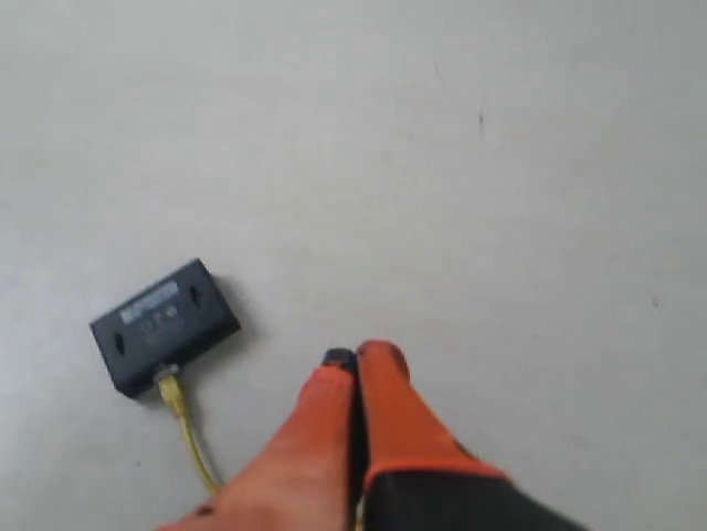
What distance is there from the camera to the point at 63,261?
1.365ft

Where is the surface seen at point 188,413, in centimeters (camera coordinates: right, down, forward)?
(-10.5, 10.9, 35.0)

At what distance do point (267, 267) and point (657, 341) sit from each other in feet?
0.86

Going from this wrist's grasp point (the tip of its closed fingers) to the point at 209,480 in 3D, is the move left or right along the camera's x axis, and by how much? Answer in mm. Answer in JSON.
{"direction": "left", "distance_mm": 86}

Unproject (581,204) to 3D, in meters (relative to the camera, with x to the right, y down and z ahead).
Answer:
(0.165, -0.028, 0.393)

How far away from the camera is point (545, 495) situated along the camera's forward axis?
30.5 centimetres

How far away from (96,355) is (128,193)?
135 millimetres

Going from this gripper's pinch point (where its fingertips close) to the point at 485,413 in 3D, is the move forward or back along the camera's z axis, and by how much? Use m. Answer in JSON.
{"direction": "forward", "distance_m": 0.210}

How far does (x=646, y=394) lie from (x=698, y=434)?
0.107 ft

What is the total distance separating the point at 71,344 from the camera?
382mm

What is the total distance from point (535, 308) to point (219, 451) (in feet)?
0.72

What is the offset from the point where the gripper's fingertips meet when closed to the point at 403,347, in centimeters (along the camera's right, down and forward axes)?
(3.2, 3.5, 23.6)

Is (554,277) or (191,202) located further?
(191,202)

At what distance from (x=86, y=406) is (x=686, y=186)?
0.44 meters

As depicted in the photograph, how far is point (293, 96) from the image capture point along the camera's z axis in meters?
0.47

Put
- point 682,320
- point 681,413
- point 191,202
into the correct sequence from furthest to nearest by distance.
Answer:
point 191,202 > point 682,320 > point 681,413

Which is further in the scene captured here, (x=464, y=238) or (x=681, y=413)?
(x=464, y=238)

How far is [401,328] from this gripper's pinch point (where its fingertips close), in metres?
0.25

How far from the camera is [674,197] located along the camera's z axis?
0.39 m

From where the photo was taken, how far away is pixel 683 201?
0.39 m

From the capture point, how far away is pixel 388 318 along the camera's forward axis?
1.207ft

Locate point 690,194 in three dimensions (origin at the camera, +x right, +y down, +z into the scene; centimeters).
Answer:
(23.9, -3.4, 38.7)

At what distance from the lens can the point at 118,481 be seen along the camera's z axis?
333mm

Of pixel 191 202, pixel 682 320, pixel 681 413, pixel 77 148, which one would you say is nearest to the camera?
pixel 681 413

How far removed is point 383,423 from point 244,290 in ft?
1.04

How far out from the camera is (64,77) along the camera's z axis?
1.691 feet

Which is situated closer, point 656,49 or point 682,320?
point 682,320
